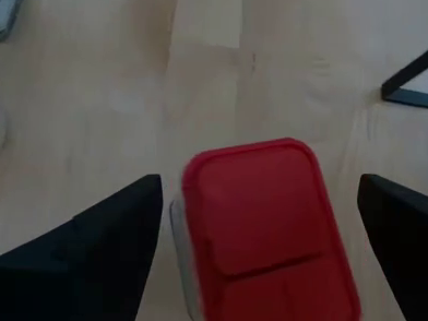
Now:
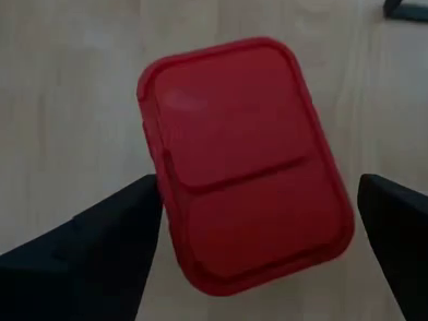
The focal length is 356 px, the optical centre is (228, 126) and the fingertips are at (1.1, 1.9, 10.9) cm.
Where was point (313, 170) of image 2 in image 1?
[328, 265]
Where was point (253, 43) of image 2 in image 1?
[281, 143]
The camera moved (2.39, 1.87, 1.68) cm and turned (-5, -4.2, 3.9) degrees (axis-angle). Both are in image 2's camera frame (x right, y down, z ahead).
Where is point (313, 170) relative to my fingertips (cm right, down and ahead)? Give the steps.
In image 1: (328, 265)
Lens distortion: small
With the camera's turn undone = (328, 265) rotated by (5, 4.2, -3.9) degrees = (362, 225)
Disparity in y = 225 - 170 = 55 px
Pixels from centre = 225 - 126 = 99 px
Depth = (focal length * move down - pixels from centre * move ahead) / disparity = (356 * 1.87 - 99 * 1.68) / 55 = (665.72 - 166.32) / 55 = 499.4 / 55 = 9.1 cm
Right of the camera = (x - centre x) * depth / focal length = (313 - 228) * 9.1 / 356 = 2.2 cm
Down from the camera = (y - centre y) * depth / focal length = (170 - 126) * 9.1 / 356 = 1.1 cm
From the fingertips = (right, down, depth) - fingertips = (2.2, 1.1, 9.1) - (1.1, 1.9, 10.9) = (1.1, -0.8, -1.8) cm
Between the fingers? maybe
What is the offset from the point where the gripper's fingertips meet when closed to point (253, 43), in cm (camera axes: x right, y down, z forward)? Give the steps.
In image 1: (281, 143)
Lens distortion: small
With the camera's turn undone = (281, 143) rotated by (5, 4.2, -3.9) degrees = (308, 107)
Disparity in y = 107 - 43 = 64 px
Pixels from centre = 107 - 126 = -19 px
Depth = (focal length * move down - pixels from centre * move ahead) / disparity = (356 * 1.87 - (-19) * 1.68) / 64 = (665.72 - (-31.92)) / 64 = 697.64 / 64 = 10.9 cm
Right of the camera = (x - centre x) * depth / focal length = (253 - 228) * 10.9 / 356 = 0.8 cm
Down from the camera = (y - centre y) * depth / focal length = (43 - 126) * 10.9 / 356 = -2.5 cm
From the fingertips = (right, down, depth) - fingertips = (0.8, -2.5, 10.9) - (1.1, 1.9, 10.9) = (-0.3, -4.4, 0.0) cm
Between the fingers? no
